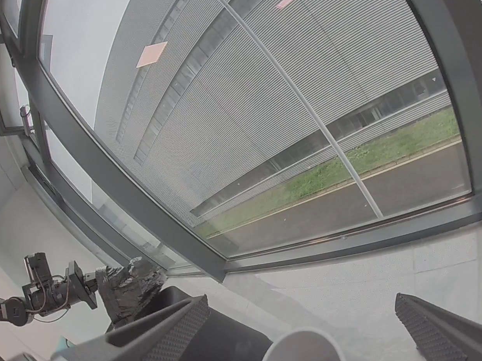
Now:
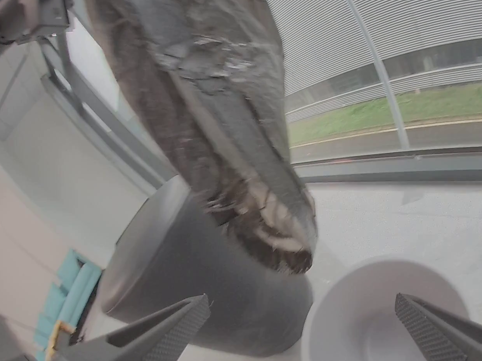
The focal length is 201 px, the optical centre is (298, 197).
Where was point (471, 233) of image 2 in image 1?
[387, 291]
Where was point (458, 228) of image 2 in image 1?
[377, 289]
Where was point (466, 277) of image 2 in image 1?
[385, 326]
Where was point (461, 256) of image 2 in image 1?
[380, 310]
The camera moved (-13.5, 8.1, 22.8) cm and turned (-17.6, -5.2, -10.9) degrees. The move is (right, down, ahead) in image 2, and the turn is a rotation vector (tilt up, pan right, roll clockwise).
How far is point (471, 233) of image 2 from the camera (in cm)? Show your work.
Match in image 1: (387, 291)
Lens distortion: too large to triangulate
Estimated depth ≈ 40.5 cm
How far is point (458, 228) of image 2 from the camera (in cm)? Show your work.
Match in image 1: (377, 289)
Lens distortion: too large to triangulate
Estimated depth ≈ 43.2 cm
